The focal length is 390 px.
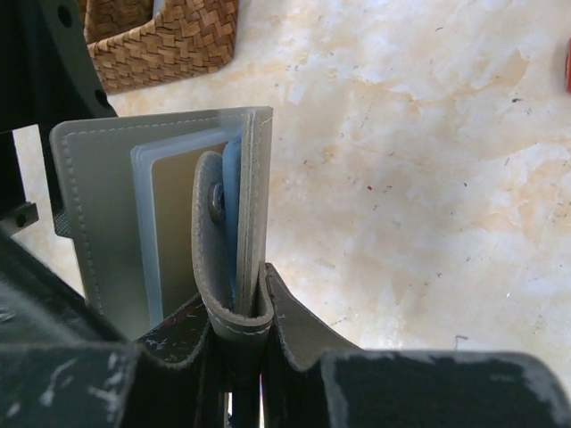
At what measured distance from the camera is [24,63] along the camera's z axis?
137mm

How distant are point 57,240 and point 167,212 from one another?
0.39 m

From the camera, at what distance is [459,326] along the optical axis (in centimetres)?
22.2

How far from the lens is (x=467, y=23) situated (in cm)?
23.5

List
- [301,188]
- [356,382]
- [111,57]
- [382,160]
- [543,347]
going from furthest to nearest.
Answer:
[111,57]
[301,188]
[382,160]
[543,347]
[356,382]

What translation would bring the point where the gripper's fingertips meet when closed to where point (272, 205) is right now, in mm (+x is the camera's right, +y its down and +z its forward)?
(5, -28, 140)

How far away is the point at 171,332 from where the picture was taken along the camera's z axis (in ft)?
0.26

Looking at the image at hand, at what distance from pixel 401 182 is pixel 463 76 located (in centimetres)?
7.0

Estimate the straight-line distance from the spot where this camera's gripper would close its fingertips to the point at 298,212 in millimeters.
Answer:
133

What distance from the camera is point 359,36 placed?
0.27 meters

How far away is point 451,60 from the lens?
0.24m

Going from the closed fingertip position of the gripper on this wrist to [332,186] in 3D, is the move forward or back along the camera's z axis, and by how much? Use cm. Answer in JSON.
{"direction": "forward", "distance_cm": 11.9}

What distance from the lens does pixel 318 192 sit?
0.891 ft

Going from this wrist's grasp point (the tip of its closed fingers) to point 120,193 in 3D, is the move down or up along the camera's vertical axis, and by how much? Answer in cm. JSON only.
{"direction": "up", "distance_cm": 2.8}

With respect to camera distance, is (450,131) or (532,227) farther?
(450,131)

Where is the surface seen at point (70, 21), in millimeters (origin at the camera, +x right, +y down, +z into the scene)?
(-84, -75, 144)

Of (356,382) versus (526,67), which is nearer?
(356,382)

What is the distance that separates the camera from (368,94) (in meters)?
0.26

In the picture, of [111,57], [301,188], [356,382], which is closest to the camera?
[356,382]

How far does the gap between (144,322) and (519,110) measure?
0.714ft

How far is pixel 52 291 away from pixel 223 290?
0.138 feet

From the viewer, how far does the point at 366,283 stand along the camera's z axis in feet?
0.82

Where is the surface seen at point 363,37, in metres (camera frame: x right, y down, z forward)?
(0.053, -0.120, 0.266)

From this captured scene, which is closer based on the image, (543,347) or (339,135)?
(543,347)

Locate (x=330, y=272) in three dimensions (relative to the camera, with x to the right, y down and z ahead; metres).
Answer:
(0.030, 0.039, 0.262)

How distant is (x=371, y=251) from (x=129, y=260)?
167 mm
